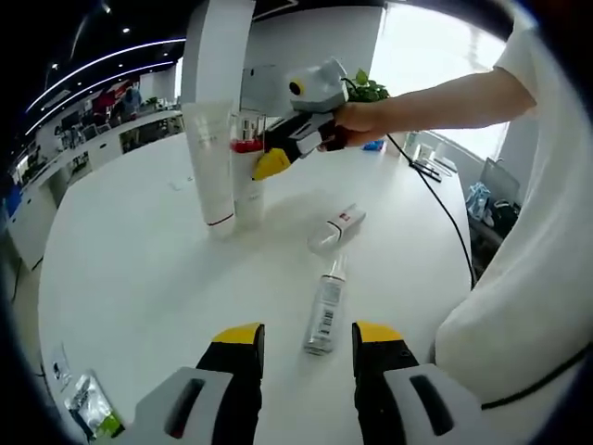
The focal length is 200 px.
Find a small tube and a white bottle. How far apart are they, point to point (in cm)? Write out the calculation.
Small tube: pixel (207, 120), depth ≈ 16.0 cm
White bottle: pixel (324, 322), depth ≈ 16.9 cm
Offset across the image ≈ 23.4 cm
Depth offset = 16.9 - 16.0 = 0.9 cm
Distance = √(offset across the image² + depth offset²) = √(23.4² + 0.9²) = 23.4 cm
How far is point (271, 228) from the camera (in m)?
0.294
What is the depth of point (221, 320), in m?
0.178
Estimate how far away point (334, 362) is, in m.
0.162
